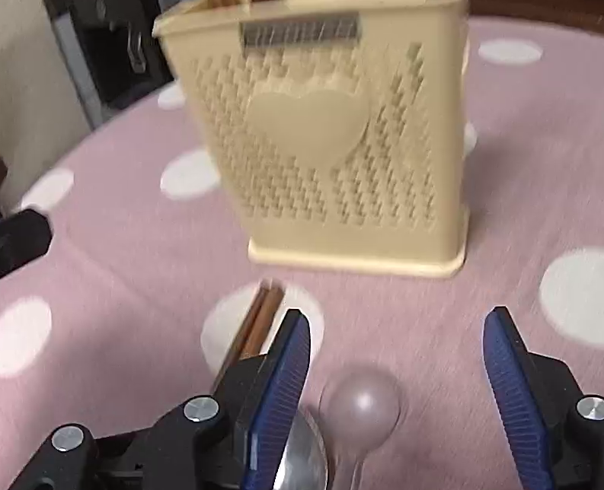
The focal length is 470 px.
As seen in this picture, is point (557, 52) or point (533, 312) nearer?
point (533, 312)

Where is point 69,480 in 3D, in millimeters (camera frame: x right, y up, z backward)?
(-40, -39, -63)

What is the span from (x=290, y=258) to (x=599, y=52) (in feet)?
1.343

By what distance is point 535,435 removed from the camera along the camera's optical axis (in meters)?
0.070

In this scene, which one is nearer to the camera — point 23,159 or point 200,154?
point 200,154

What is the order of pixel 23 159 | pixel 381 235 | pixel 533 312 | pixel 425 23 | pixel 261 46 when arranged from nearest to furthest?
pixel 425 23 < pixel 261 46 < pixel 533 312 < pixel 381 235 < pixel 23 159

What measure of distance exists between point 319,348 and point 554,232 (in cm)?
15.3

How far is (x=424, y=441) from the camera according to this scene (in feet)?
0.613

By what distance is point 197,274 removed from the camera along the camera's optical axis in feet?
0.981

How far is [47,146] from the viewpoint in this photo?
94.9 cm

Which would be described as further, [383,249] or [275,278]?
[275,278]

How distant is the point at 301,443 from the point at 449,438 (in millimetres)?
63

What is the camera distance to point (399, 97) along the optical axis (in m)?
0.180

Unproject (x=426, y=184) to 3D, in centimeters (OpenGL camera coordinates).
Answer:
(5.7, 2.8, -21.0)

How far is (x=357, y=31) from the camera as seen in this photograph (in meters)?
0.163

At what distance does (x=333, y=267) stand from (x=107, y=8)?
0.771 m

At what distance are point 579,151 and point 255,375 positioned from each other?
30.7 cm

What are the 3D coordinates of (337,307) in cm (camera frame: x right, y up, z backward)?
(1.8, -3.4, -25.4)

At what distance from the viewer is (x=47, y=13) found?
2.731ft

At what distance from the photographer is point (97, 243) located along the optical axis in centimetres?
35.0

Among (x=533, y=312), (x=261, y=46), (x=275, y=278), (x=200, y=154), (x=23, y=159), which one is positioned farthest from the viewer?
(x=23, y=159)

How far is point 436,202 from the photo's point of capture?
21.6cm
